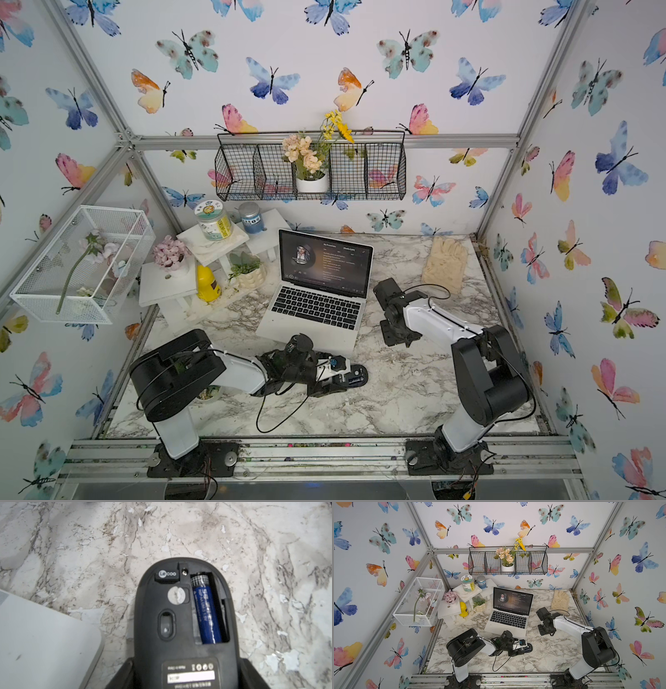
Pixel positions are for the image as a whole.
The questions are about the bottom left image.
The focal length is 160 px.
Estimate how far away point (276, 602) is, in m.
0.118
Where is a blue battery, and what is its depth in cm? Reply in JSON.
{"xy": [205, 610], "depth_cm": 8.7}
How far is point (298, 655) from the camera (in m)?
0.102
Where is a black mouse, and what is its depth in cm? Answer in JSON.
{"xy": [182, 617], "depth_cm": 8.4}
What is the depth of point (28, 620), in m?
0.120
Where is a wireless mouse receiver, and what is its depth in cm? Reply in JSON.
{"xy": [168, 575], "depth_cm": 9.4}
